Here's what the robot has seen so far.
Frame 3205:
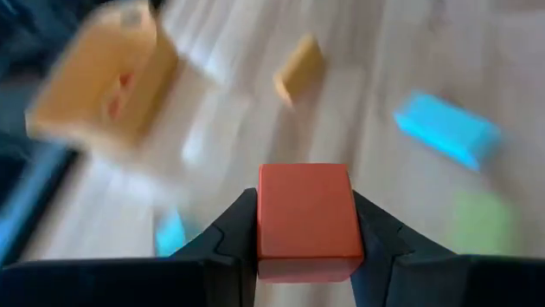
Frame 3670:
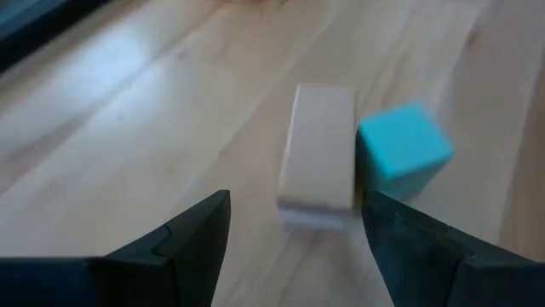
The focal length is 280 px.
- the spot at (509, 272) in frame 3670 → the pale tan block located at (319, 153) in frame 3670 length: 75 millimeters
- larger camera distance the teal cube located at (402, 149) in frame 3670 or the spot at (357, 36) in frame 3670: The spot at (357, 36) in frame 3670
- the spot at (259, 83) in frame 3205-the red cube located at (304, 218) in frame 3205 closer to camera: The red cube located at (304, 218) in frame 3205
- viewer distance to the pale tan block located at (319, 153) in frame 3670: 117 millimeters
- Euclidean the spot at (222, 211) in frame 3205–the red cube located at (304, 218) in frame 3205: 197 millimeters
